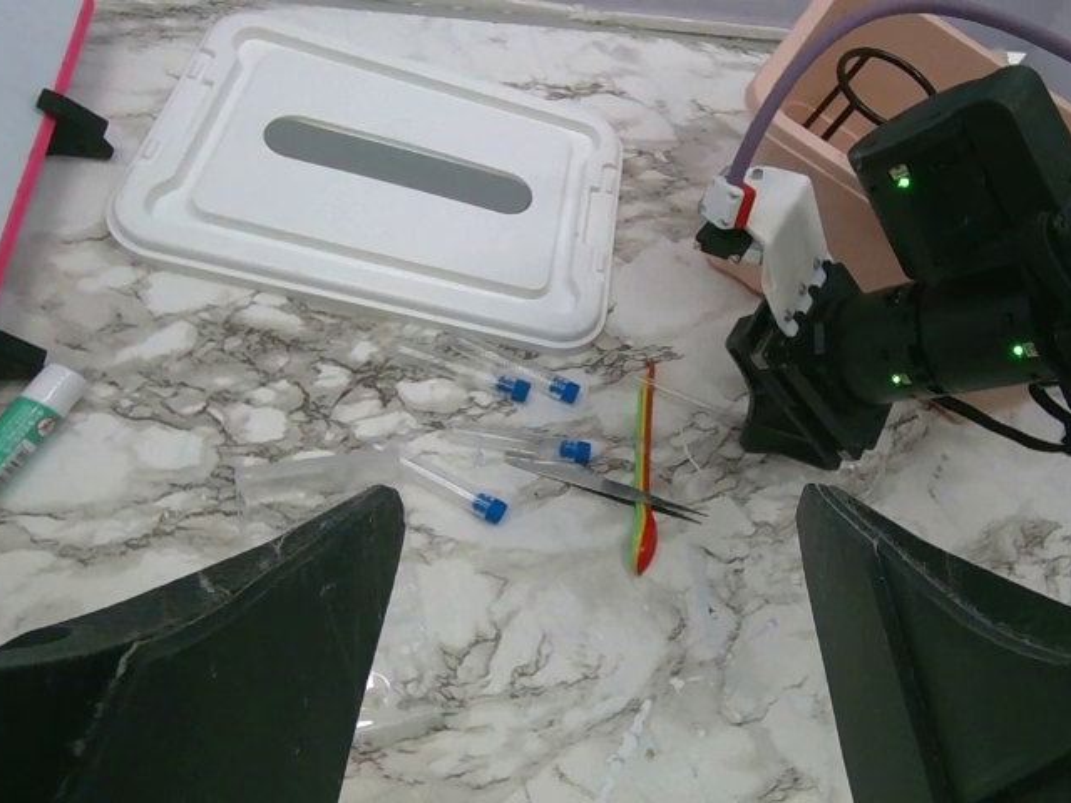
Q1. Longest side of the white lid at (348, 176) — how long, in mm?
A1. ~289mm

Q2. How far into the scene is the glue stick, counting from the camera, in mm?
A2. ~330mm

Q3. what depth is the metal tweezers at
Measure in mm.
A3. ~426mm

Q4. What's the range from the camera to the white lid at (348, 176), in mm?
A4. ~458mm

